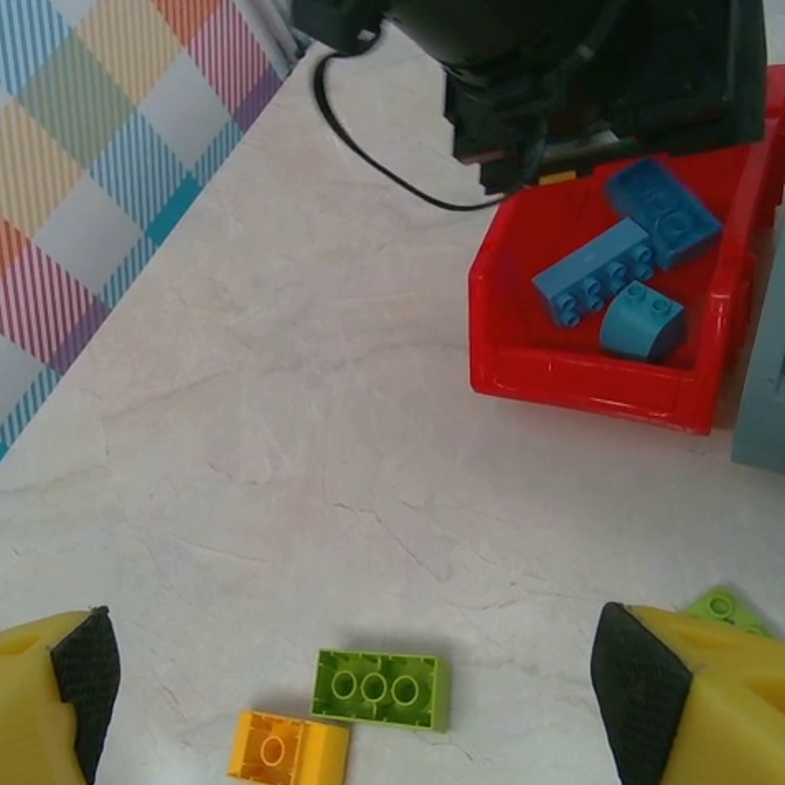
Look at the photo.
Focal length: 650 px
I need to center on the yellow lego at pixel (x=291, y=754). Shift left or right? -> Left.
Check whether the small green brick at pixel (x=360, y=685) sits less than 20 inches away from the jaw tips. -> Yes.
How much up-down offset separates the yellow lego at pixel (x=291, y=754) from the TCP's approach line in the tool frame? Roughly is fine. -> Down: 9 inches.
how far forward must the claw go to be level with the yellow lego at pixel (x=291, y=754)
Roughly is fine. -> Approx. 5 inches.
